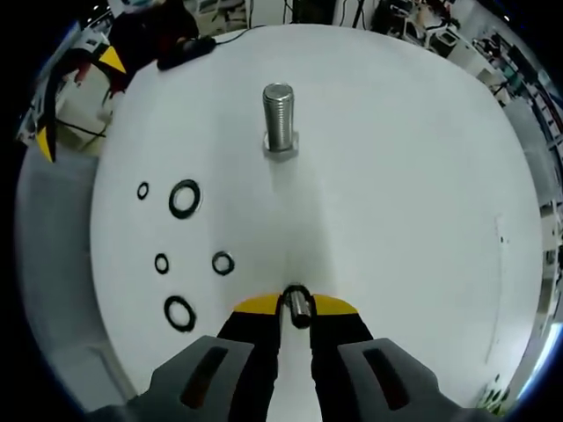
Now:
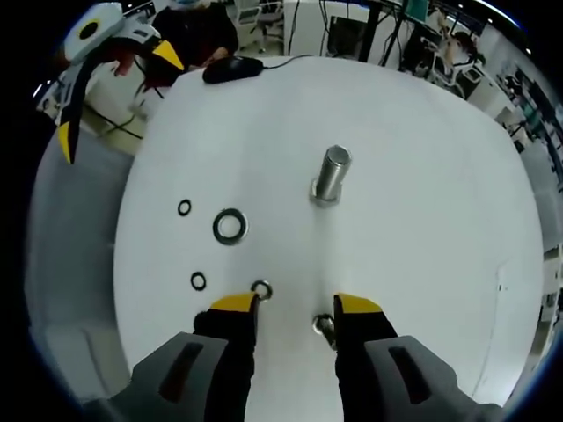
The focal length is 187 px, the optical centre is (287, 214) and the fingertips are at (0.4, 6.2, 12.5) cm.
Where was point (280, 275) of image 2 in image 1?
[241, 244]
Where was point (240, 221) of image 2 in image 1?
[194, 191]
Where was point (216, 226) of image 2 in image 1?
[172, 201]
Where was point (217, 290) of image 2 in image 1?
[179, 270]
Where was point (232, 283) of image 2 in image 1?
[193, 259]
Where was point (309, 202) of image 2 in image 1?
[264, 158]
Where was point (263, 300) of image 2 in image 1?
[225, 275]
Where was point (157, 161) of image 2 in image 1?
[119, 153]
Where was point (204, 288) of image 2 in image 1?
[167, 271]
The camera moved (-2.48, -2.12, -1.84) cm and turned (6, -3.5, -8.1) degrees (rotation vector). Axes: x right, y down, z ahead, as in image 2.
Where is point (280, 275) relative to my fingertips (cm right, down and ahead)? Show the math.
In image 1: (241, 244)
Lens distortion: small
With the camera's turn undone = (241, 244) rotated by (-6, 3.5, 8.1) degrees = (247, 258)
Parallax in x = 247 − 280 = -33 px
Pixels from centre = 247 − 287 = -40 px
Depth = (focal length × move right − pixels from centre × move ahead) / parallax = (187 × (-2.48) − (-40) × (-1.84)) / (-33) = (-463.76 − 73.6) / (-33) = -537.36 / (-33) = 16.3 cm
Right of the camera ≈ -0.7 cm
Down from the camera ≈ 5.5 cm
From the fingertips = (right, down, depth) − fingertips = (-0.7, 5.5, 16.3) − (0.4, 6.2, 12.5) = (-1.1, -0.7, 3.8) cm
Would closing now pinch that exact spot? no
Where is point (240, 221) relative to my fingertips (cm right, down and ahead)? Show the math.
In image 1: (194, 191)
Lens distortion: too large to triangulate
Depth by eye ≈ 17.3 cm
Right of the camera ≈ -4.5 cm
Down from the camera ≈ 0.7 cm
From the fingertips = (right, down, depth) − fingertips = (-4.5, 0.7, 17.3) − (0.4, 6.2, 12.5) = (-4.9, -5.5, 4.8) cm
Would closing now pinch that exact spot? no
